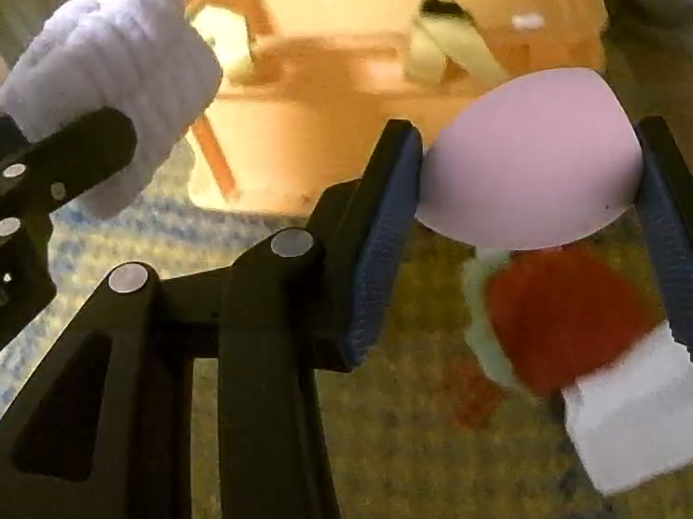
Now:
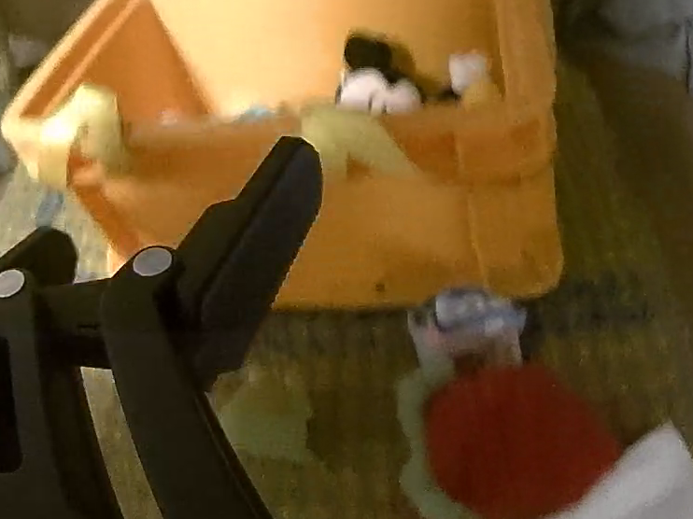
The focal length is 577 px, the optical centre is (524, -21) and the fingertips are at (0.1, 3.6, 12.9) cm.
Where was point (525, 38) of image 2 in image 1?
[576, 5]
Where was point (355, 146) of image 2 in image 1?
[455, 51]
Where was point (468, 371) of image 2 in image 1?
[523, 256]
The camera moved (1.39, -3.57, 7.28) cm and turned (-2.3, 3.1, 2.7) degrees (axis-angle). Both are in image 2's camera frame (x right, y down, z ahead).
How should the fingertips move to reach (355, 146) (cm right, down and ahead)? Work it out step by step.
Match in image 1: (455, 51)
Lens distortion: too large to triangulate
Estimated depth ~ 19.9 cm
Right of the camera ~ -6.2 cm
Down from the camera ~ 6.1 cm
Offset = (right, down, depth) - fingertips = (-6.2, 6.1, 19.9) - (0.1, 3.6, 12.9) = (-6.3, 2.5, 7.0) cm
Would the fingertips close on that exact spot? no
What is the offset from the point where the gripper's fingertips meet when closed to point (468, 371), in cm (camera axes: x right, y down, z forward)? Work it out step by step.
Match in image 1: (523, 256)
Lens distortion: too large to triangulate
Estimated depth ~ 21.2 cm
Right of the camera ~ -2.5 cm
Down from the camera ~ 17.4 cm
Offset = (right, down, depth) - fingertips = (-2.5, 17.4, 21.2) - (0.1, 3.6, 12.9) = (-2.6, 13.8, 8.3) cm
Would the fingertips close on that exact spot? no
